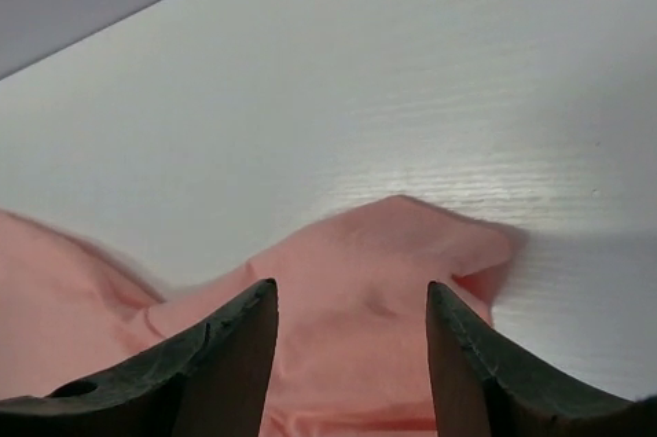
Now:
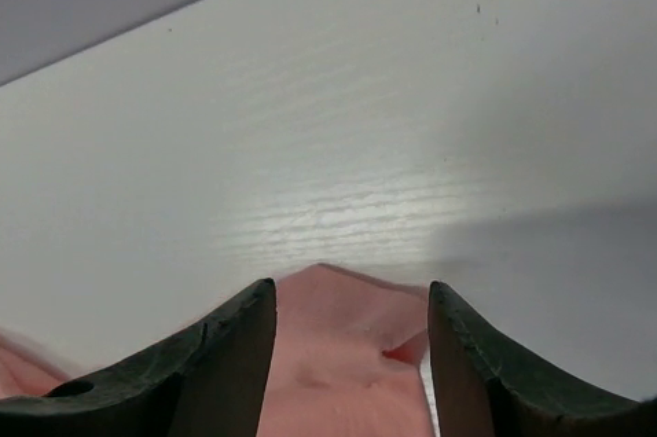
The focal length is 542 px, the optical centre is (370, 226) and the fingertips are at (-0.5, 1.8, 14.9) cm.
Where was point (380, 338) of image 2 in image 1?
[452, 263]
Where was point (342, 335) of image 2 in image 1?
[415, 261]
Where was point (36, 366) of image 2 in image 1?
[132, 282]
